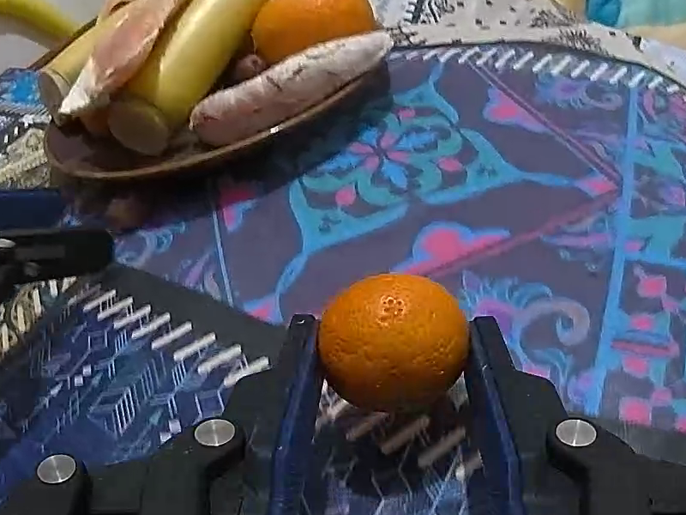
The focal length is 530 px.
> Judging by the image, how wide do you think the small orange at pixel x=392, y=339 is?
3.2 centimetres
> Let me check the distance from the brown plate at pixel x=77, y=153 to the small orange at pixel x=392, y=339.
21.1 centimetres
> Which is the more faraway one, the small orange at pixel x=392, y=339 or the brown plate?
the brown plate
